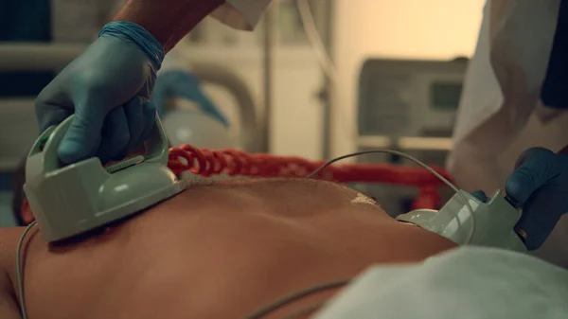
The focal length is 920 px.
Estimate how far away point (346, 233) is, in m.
0.898
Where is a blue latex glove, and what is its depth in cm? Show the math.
Location: (105, 95)
Opposite edges: (65, 161), (143, 28)
Apparent size = sqrt((143 - 65)^2 + (161 - 28)^2) = 154 px
Physical size: about 17.7 cm
Distance = focal length * physical size / apparent size = 920 * 17.7 / 154 = 105.7 cm
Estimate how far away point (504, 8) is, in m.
1.380
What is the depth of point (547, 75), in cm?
142.5
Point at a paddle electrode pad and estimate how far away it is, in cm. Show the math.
Location: (94, 186)
Opposite edges: (26, 195), (171, 172)
Apparent size = sqrt((171 - 26)^2 + (195 - 172)^2) = 147 px
Physical size: about 15.4 cm
Distance = focal length * physical size / apparent size = 920 * 15.4 / 147 = 96.4 cm
